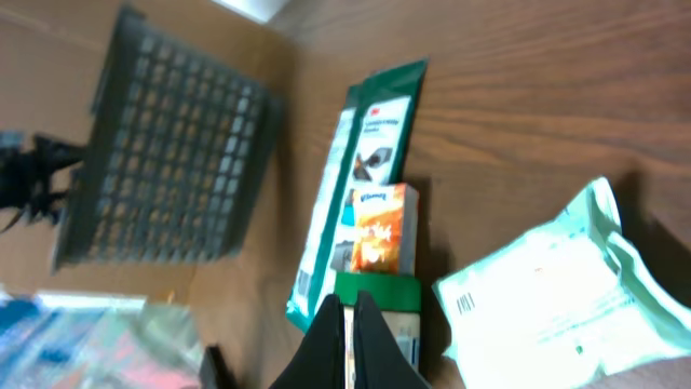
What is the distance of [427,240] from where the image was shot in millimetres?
282

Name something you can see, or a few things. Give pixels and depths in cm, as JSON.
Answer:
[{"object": "packet", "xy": [545, 292], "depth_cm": 17.5}]

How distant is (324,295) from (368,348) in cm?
30.4

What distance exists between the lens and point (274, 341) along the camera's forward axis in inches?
18.50

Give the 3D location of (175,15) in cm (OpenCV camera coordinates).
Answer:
(-42.7, -45.3, 88.9)

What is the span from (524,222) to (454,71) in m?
0.148

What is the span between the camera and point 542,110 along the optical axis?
0.734 ft

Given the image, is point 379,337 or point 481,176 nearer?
point 379,337

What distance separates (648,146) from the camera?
172 mm

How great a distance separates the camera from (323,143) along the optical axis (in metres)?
0.482

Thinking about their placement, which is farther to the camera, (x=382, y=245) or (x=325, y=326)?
(x=382, y=245)

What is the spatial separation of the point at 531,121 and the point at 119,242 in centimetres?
58.1

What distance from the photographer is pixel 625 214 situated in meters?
0.174

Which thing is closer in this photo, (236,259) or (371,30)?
(371,30)

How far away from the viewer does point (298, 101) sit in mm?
596

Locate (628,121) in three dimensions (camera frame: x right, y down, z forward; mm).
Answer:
(150, -37, 182)

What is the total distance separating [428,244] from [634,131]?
149 mm

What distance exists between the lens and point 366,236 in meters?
0.288
